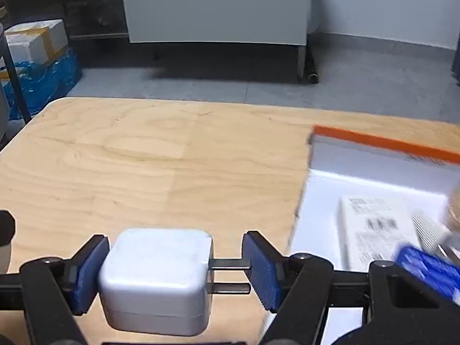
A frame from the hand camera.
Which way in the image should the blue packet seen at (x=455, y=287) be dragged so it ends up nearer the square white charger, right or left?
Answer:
Left
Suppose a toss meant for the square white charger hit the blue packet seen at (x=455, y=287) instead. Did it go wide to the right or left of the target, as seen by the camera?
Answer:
Right
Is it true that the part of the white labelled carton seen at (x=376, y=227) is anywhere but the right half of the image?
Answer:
No
